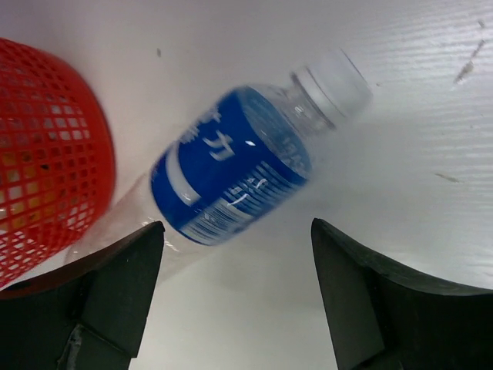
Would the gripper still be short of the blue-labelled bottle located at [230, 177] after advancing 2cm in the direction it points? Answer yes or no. No.
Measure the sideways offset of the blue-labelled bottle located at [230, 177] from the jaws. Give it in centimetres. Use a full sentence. The horizontal offset in the image from the tool tip to the blue-labelled bottle located at [230, 177] is 0.2cm left.
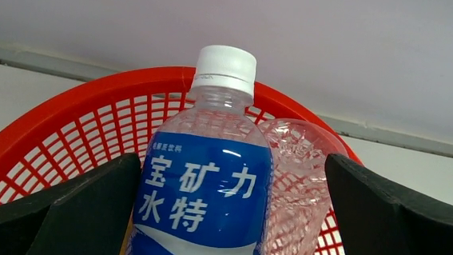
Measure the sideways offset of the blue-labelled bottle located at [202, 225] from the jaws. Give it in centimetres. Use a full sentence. The horizontal offset in the image from the tool tip to the blue-labelled bottle located at [202, 225] is 1.0cm left.
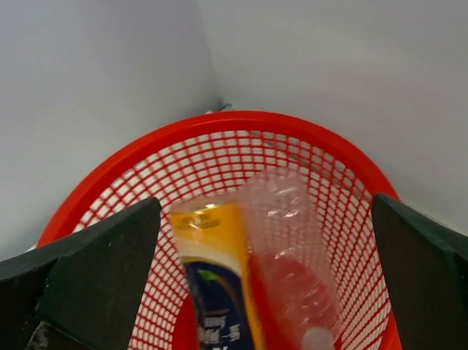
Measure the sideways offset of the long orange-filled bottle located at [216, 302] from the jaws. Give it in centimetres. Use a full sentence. The horizontal offset in the image from the tool tip to the long orange-filled bottle located at [216, 302] is 4.7cm left.
